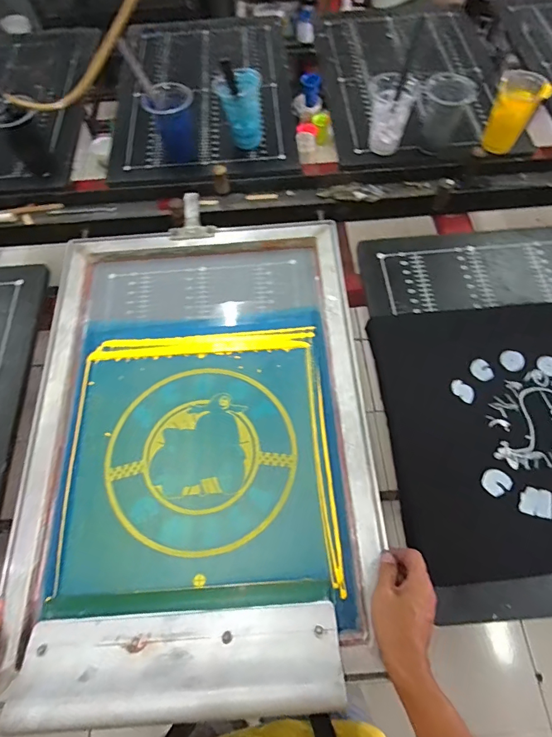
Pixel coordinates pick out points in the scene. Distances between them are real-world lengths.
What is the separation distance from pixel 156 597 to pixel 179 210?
0.608 m

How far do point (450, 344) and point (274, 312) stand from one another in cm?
28.6

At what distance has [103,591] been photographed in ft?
1.709

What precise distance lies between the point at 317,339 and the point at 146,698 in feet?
1.628

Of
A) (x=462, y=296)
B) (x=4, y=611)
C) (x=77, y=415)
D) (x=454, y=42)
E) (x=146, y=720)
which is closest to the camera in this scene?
(x=146, y=720)

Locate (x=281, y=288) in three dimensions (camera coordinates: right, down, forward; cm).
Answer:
(0.9, -13.7, 72.6)

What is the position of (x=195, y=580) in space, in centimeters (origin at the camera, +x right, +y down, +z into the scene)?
(-10.0, 26.6, 52.6)

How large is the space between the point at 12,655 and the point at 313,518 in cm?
38.2

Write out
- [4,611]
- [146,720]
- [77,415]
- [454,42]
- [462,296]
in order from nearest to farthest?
1. [146,720]
2. [4,611]
3. [77,415]
4. [462,296]
5. [454,42]

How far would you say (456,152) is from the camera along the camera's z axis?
860mm

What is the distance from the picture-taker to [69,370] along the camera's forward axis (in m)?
0.651

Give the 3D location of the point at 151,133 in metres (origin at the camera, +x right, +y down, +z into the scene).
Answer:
(-0.274, -0.516, 0.925)

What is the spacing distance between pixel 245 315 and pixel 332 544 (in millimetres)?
378

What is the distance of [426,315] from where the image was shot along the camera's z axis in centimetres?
69.1

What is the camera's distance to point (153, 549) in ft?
1.779

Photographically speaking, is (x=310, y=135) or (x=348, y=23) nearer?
(x=348, y=23)

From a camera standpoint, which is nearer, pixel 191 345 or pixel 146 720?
pixel 146 720

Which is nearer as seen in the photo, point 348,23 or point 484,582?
point 484,582

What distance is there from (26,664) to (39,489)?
0.196 metres

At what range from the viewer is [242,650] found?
0.463 m

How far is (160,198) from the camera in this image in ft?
2.782

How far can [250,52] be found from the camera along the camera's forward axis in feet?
3.508

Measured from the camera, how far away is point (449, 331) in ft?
2.206
